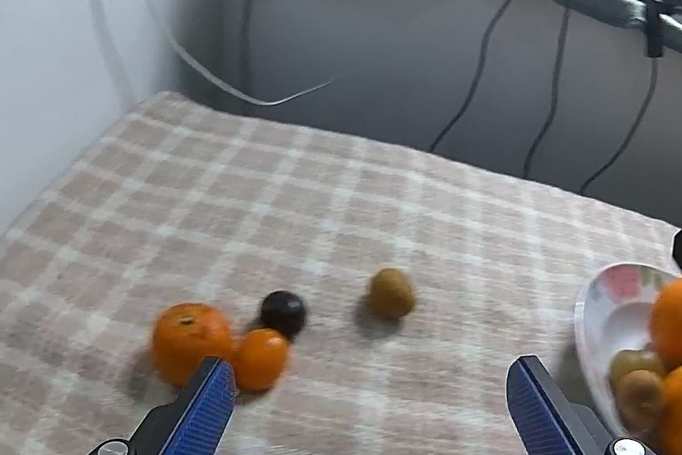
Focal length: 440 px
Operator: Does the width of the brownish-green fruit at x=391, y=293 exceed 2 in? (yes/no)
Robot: No.
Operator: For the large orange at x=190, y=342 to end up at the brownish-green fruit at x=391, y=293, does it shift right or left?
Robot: Right.
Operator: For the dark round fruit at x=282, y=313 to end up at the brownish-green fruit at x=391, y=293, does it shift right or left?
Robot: Right.
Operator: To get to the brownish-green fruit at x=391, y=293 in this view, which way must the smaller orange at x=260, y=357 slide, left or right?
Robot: Right.
